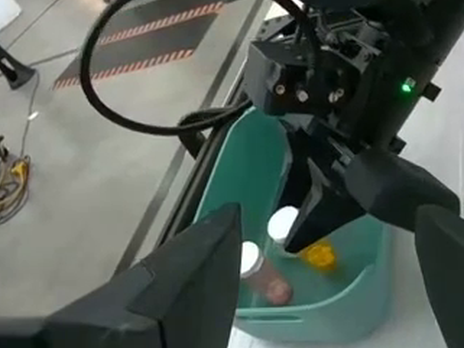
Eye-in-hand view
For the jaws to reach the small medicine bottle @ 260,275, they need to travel one inch to the left, six inches down and eight inches forward.
